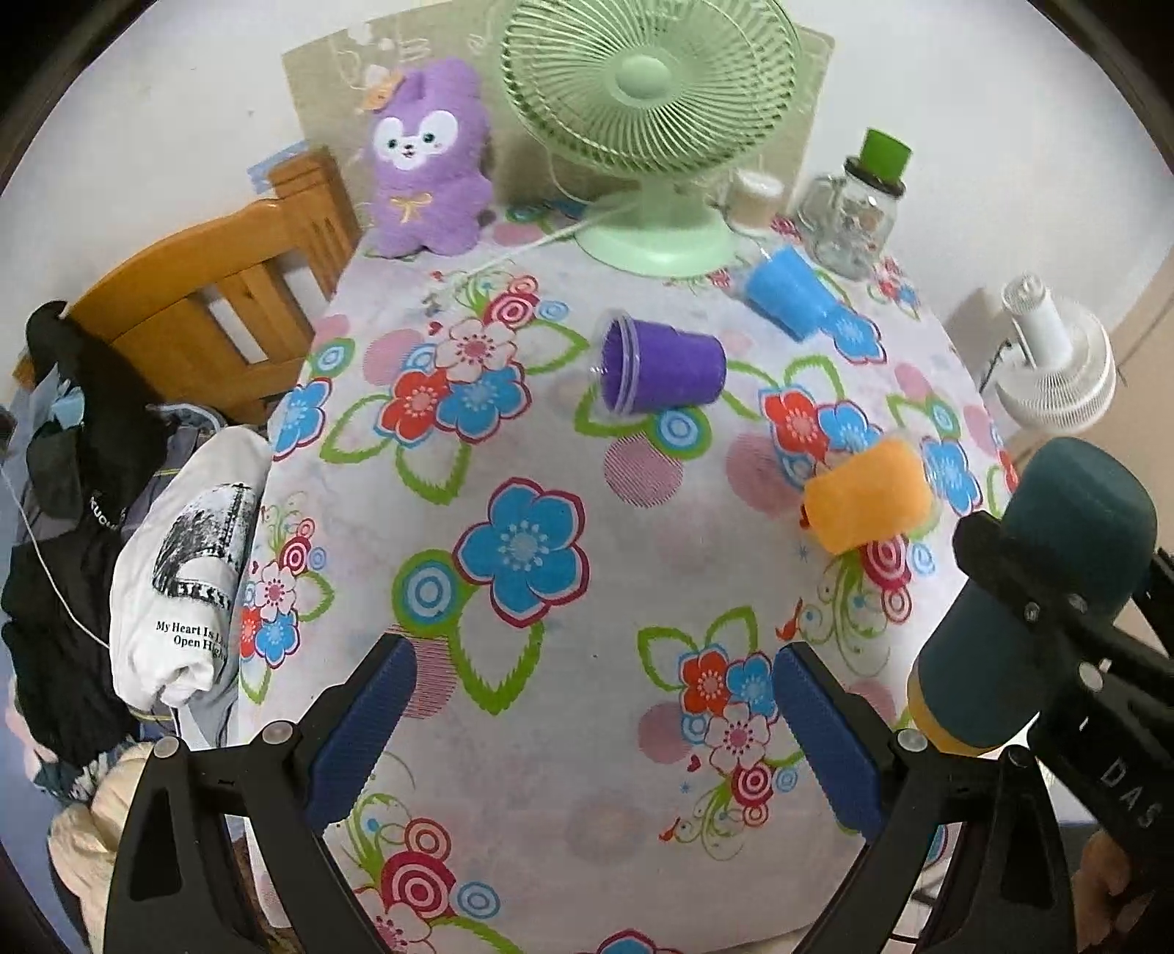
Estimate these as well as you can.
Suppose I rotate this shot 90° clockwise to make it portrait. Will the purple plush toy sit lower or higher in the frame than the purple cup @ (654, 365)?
higher

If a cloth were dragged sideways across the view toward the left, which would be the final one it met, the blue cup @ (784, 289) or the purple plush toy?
the purple plush toy

